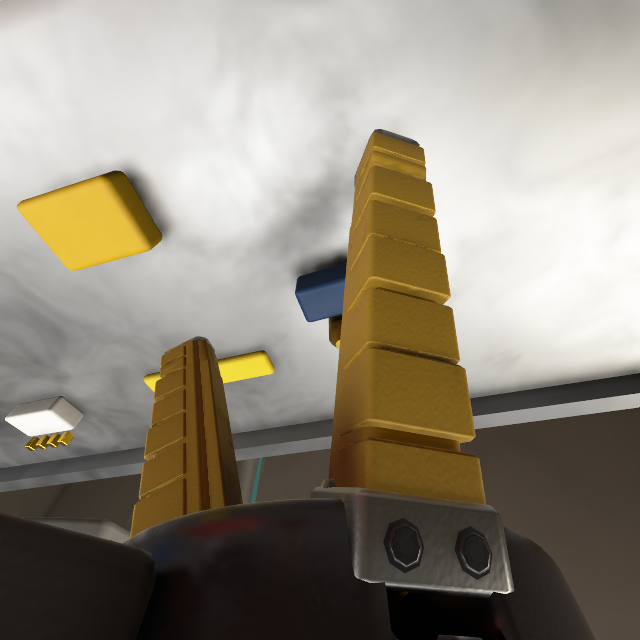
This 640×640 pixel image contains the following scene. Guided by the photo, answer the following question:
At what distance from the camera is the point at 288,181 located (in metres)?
0.16

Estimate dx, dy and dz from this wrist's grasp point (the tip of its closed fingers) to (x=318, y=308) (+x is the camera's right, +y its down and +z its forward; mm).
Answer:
(-4, -7, 38)

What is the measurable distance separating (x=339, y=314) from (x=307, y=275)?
0.03 metres

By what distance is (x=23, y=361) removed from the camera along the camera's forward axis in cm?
24.0

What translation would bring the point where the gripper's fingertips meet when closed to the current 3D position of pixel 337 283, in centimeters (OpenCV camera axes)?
(0.7, -2.1, 2.8)

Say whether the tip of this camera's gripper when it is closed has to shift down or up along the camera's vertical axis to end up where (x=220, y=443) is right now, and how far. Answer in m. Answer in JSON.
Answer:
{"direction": "down", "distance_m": 0.039}

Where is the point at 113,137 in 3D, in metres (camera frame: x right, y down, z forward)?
(-0.102, -0.091, 0.145)

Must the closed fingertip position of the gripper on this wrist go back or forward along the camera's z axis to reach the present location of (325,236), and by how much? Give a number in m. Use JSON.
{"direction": "forward", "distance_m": 0.033}

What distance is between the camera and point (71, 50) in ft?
0.41

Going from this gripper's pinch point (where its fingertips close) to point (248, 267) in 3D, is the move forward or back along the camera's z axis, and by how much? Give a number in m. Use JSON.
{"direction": "forward", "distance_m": 0.046}

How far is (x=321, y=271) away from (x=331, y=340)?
0.04 m

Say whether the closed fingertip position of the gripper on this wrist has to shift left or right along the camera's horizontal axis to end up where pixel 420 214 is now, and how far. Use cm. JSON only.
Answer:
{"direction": "right", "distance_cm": 2.1}

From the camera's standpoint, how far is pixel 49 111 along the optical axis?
139mm

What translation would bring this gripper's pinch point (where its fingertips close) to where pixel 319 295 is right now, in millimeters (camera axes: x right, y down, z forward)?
(-3, -14, 32)

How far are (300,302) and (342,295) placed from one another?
26 mm

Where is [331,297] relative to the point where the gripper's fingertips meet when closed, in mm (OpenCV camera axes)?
(4, -13, 33)

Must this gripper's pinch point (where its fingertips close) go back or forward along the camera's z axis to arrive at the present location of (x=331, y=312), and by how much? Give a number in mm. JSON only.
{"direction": "forward", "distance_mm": 40}

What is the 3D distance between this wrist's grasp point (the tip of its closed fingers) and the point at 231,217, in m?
0.08

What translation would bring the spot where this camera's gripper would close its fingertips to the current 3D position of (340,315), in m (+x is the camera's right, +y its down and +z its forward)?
(0.010, -0.003, 0.046)

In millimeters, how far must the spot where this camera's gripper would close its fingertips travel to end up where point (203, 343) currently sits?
60
